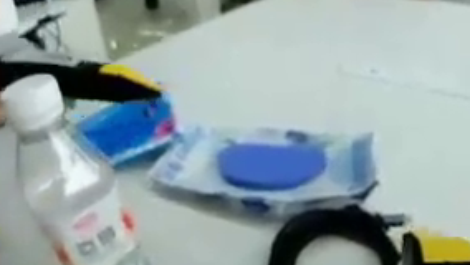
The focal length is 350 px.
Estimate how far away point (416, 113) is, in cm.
37.7
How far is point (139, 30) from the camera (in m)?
4.31
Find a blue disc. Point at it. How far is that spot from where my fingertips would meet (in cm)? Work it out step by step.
Where the fingertips would meet: pixel (226, 227), depth ≈ 12.8 cm
Blue disc: pixel (258, 166), depth ≈ 32.9 cm
Ahead = object depth − fingertip depth = 32.9 − 12.8 = 20.1 cm
Right of the fingertips ≈ 4.8 cm
Down from the fingertips ≈ 2.4 cm
Straight-line distance = √(ahead² + right² + down²) = √(20.1² + 4.8² + 2.4²) = 20.8 cm
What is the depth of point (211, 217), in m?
0.30
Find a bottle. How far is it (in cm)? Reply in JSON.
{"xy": [67, 181], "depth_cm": 16.6}
